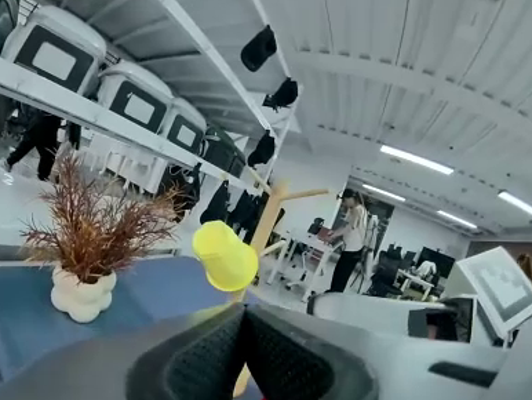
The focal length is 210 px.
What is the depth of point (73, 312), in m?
0.25
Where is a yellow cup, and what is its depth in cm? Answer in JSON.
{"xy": [228, 261], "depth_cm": 22.3}
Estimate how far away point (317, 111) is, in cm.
334.6
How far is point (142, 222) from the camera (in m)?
0.31
